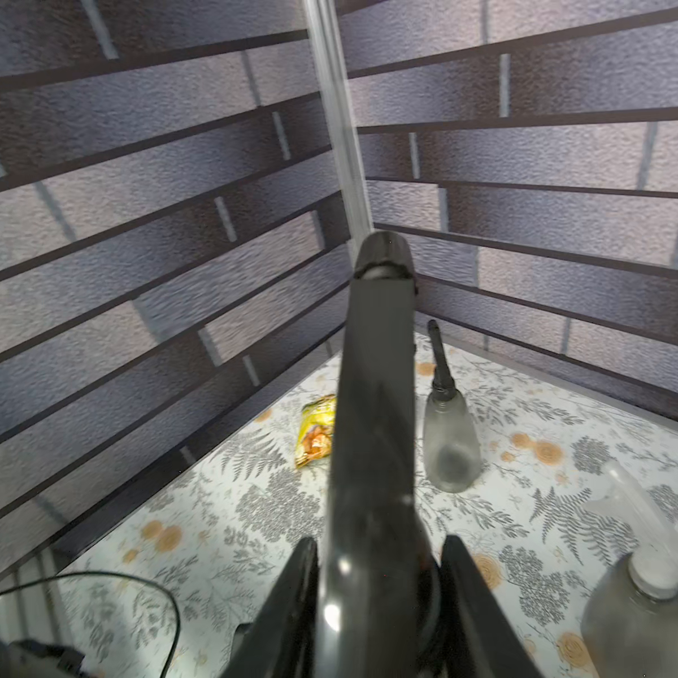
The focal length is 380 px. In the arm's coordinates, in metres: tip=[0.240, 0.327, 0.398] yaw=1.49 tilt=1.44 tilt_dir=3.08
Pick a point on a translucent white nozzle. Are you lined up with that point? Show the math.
Translucent white nozzle: at (666, 566)
Going straight down, the gripper lands at: (378, 558)
Gap right in the image ≈ 0.171 m
Gap up in the image ≈ 0.092 m, ignoring height (the point only appears below the landing spot because of the viewpoint)
Image right, in the arm's axes = (cos(yaw), sin(yaw)) = (cos(1.49), sin(1.49)) = (0.081, 0.997)
Image up, in the arm's axes = (-sin(yaw), cos(yaw)) = (-0.997, 0.081)
Move = gap right * image right + gap up * image up = 0.171 * (0.081, 0.997) + 0.092 * (-0.997, 0.081) = (-0.078, 0.178) m
Goal = tip + move = (0.240, 0.327) + (-0.078, 0.178) = (0.162, 0.505) m
Length of the move = sqrt((-0.078)^2 + 0.178^2) = 0.194 m
Lined up (within 0.02 m)? 0.194 >= 0.02, so no
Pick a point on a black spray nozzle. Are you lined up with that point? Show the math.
Black spray nozzle: at (444, 389)
Going straight down, the gripper lands at: (378, 558)
Gap right in the image ≈ 0.044 m
Gap up in the image ≈ 0.309 m
Image right, in the arm's axes = (cos(yaw), sin(yaw)) = (cos(1.49), sin(1.49)) = (0.081, 0.997)
Image up, in the arm's axes = (-sin(yaw), cos(yaw)) = (-0.997, 0.081)
Move = gap right * image right + gap up * image up = 0.044 * (0.081, 0.997) + 0.309 * (-0.997, 0.081) = (-0.305, 0.069) m
Goal = tip + move = (0.240, 0.327) + (-0.305, 0.069) = (-0.065, 0.396) m
Length of the move = sqrt((-0.305)^2 + 0.069^2) = 0.313 m
Lined up (within 0.02 m)? 0.313 >= 0.02, so no
